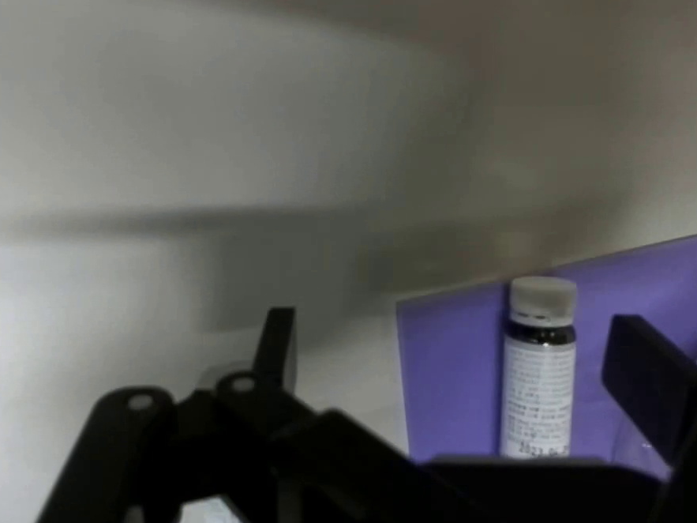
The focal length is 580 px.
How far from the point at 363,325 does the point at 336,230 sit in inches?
1.34

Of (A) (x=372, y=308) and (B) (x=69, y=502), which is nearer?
(B) (x=69, y=502)

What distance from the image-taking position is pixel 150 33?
158 mm

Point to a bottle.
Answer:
[540,391]

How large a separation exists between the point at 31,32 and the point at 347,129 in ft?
0.294

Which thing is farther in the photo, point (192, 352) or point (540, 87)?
point (540, 87)

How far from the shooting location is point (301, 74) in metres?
0.175

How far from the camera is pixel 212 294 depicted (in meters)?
0.175

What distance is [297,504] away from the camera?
0.097 m

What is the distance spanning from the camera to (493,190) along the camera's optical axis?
0.677ft

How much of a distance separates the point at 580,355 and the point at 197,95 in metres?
0.175

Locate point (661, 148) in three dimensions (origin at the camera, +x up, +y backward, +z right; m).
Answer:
(0.045, -0.232, 0.125)

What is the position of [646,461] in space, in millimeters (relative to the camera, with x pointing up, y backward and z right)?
(-89, -257, 132)

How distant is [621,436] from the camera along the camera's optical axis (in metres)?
0.248

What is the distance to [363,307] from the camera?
0.638ft

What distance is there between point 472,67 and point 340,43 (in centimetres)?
4.8

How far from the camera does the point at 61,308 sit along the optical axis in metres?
0.160

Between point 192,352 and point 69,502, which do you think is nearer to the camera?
point 69,502
